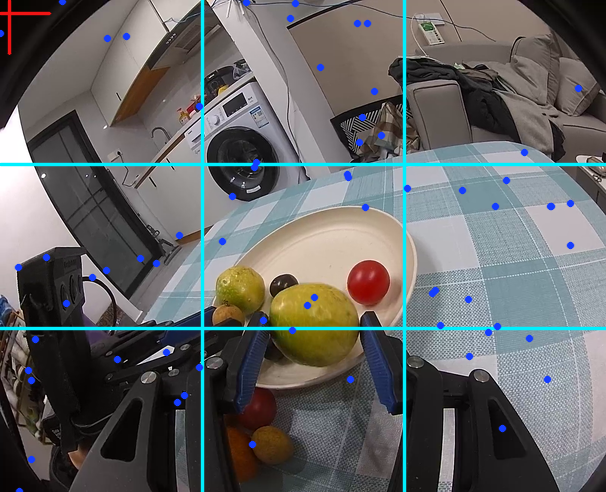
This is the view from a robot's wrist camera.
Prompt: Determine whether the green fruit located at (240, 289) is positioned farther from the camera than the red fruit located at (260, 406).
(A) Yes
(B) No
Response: (A)

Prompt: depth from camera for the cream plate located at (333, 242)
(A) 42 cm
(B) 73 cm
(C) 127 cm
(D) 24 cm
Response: (D)

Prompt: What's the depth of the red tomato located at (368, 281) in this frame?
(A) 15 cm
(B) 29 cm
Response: (A)

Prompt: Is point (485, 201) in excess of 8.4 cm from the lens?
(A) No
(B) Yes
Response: (B)

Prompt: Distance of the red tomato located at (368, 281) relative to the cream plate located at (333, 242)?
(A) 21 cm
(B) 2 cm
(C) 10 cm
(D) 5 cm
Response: (C)

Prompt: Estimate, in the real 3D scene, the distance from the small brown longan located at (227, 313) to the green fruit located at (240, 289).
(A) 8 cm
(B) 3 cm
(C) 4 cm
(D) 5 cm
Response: (B)

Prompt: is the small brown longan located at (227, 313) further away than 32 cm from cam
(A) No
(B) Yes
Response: (A)

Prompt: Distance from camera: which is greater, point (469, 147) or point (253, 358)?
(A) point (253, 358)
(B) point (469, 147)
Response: (B)

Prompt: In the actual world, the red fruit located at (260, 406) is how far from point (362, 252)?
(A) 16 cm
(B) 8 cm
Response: (A)

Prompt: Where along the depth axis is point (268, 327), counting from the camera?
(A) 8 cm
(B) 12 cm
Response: (B)

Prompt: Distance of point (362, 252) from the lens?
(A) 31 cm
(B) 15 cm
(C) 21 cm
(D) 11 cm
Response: (C)

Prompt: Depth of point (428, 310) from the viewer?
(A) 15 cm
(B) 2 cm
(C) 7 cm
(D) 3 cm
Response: (A)

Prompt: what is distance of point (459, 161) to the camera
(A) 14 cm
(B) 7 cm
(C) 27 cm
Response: (C)

